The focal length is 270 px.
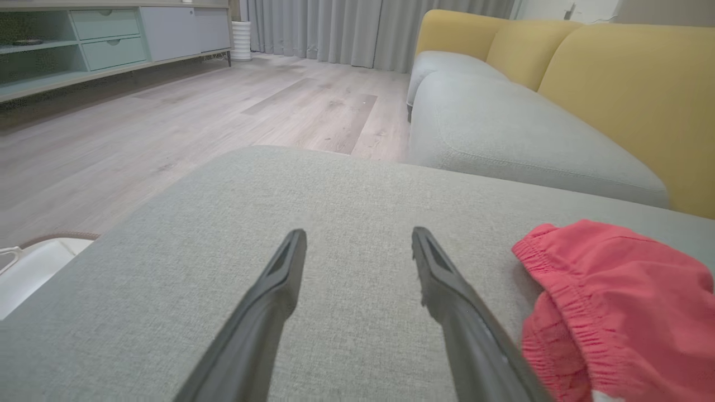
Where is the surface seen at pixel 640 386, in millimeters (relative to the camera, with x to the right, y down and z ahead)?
(142, 86, 127)

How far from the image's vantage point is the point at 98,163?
1.009 m

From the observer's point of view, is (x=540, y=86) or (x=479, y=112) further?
(x=540, y=86)

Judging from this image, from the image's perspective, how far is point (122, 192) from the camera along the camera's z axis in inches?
34.98

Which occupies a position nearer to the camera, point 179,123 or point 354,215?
point 354,215

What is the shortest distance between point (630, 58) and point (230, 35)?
289.7 centimetres

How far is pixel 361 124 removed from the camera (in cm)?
164.2

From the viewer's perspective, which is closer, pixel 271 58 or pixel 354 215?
pixel 354 215

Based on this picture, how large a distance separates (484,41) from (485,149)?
7.656 feet

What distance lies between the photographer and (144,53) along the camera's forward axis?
1677 millimetres

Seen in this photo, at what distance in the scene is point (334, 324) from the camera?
0.635 ft

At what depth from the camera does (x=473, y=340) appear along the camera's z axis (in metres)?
0.064

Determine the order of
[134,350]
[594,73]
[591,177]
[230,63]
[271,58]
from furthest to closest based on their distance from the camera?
[271,58], [230,63], [594,73], [591,177], [134,350]

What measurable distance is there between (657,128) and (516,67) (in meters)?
1.193

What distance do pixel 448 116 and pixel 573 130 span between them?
341 mm

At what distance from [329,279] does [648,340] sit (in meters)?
0.203

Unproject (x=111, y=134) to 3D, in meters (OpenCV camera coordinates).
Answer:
(-1.128, -0.363, 1.205)

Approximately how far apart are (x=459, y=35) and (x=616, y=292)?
2.836 m

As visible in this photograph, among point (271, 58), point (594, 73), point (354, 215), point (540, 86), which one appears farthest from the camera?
point (271, 58)

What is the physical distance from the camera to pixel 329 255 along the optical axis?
0.803 feet

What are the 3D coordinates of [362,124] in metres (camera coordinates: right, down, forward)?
(0.027, -0.537, 1.644)

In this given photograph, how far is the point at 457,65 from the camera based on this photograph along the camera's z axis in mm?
1695

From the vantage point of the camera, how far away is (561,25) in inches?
52.29
